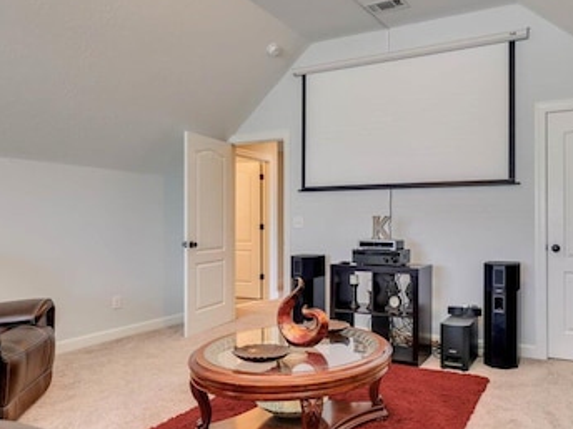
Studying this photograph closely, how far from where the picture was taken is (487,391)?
8.97ft

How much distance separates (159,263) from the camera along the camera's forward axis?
5194 mm

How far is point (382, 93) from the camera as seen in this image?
418cm

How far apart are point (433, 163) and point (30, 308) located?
3.10m

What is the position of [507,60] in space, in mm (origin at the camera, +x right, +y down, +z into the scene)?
(1814, -1264, 3525)

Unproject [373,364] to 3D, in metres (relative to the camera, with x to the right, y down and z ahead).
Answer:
(0.40, 0.68, 2.01)

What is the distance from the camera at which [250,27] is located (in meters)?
4.11

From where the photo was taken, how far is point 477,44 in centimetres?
364

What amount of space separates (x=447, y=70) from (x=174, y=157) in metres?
2.88

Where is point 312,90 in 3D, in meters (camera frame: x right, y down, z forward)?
(0.29, -1.22, 4.62)

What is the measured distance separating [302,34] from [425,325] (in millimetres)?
2932

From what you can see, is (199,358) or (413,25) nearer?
(199,358)

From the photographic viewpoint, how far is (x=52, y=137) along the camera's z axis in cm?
406

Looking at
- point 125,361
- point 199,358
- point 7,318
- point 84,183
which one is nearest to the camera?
point 199,358

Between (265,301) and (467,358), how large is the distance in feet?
12.2

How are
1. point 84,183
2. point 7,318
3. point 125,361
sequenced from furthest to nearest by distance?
point 84,183 → point 125,361 → point 7,318

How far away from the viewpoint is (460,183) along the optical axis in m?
3.69

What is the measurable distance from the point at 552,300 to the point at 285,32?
10.9ft

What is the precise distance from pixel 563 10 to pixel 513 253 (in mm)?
1833

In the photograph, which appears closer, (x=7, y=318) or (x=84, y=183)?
(x=7, y=318)

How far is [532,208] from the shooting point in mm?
3404

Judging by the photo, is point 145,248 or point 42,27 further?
point 145,248

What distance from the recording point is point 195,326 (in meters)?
4.58
